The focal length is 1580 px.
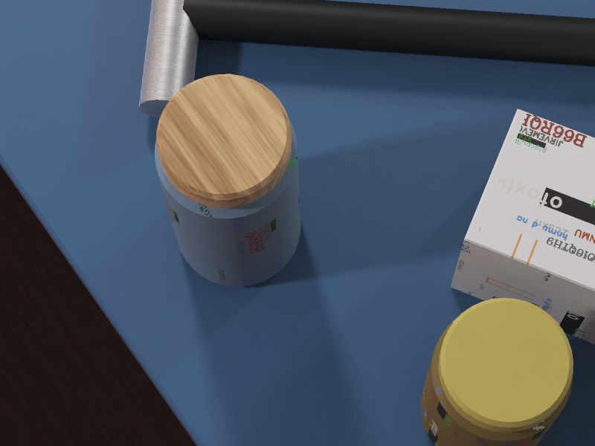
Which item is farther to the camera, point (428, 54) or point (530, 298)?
point (428, 54)

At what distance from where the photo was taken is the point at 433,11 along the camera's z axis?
2.697 feet

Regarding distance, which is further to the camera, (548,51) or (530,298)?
(548,51)

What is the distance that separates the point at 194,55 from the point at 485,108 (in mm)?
155

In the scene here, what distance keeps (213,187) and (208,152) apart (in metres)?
0.016

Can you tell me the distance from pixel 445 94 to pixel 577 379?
0.544 ft

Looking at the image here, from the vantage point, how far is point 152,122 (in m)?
0.830

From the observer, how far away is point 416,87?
83.4 cm

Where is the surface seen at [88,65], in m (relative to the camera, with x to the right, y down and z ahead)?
(-0.112, -0.084, 0.841)

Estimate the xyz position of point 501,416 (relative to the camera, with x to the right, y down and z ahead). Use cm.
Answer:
(8.7, 8.3, 67.2)

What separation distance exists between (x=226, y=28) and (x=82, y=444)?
70.5cm

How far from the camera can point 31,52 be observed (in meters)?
0.844

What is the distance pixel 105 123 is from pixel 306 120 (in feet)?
0.349

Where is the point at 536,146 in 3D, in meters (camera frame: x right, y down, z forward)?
(0.112, -0.036, 0.736)

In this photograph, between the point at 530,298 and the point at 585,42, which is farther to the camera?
the point at 585,42

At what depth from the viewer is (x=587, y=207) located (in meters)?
0.727

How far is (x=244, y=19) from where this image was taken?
0.822 m

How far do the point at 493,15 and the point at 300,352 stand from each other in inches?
7.96

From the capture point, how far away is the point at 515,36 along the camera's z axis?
32.13 inches

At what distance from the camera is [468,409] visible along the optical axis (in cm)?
67.3

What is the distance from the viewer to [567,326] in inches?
30.73
